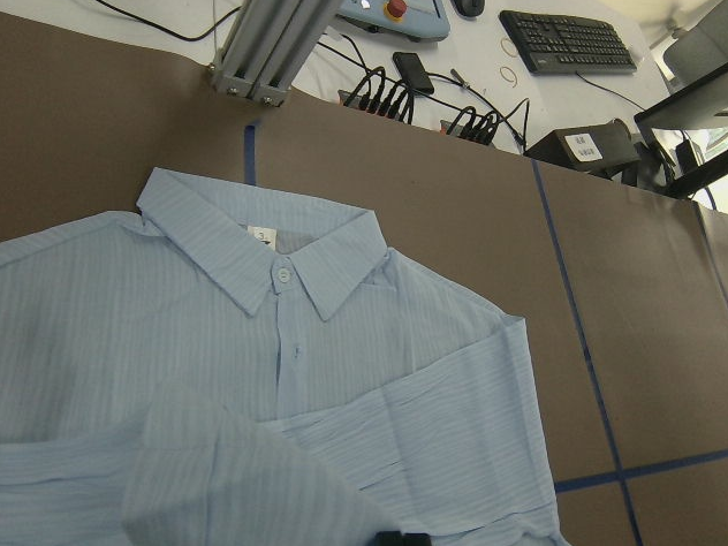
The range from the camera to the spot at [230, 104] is 49.0cm.
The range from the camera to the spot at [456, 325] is 53.0cm.
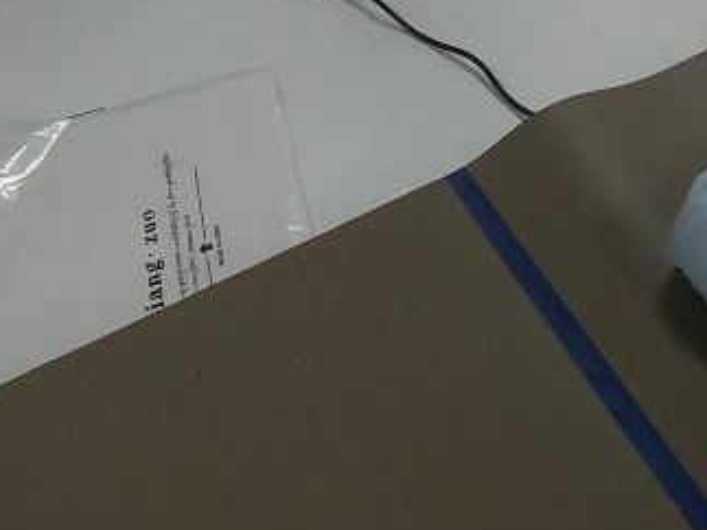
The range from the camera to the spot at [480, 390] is 37.6cm.
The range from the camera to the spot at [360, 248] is 42.6cm.
